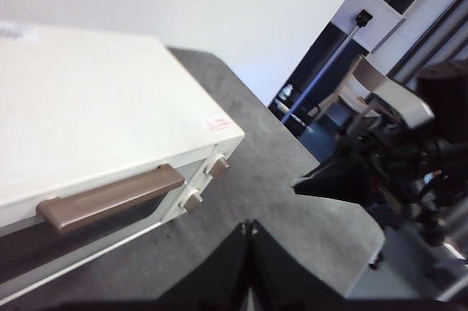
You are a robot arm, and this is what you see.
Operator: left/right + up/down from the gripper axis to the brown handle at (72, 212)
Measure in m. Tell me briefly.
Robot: You'd move 0.130 m to the left and 0.057 m down.
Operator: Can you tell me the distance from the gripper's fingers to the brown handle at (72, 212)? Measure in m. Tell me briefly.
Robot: The gap is 0.191 m.
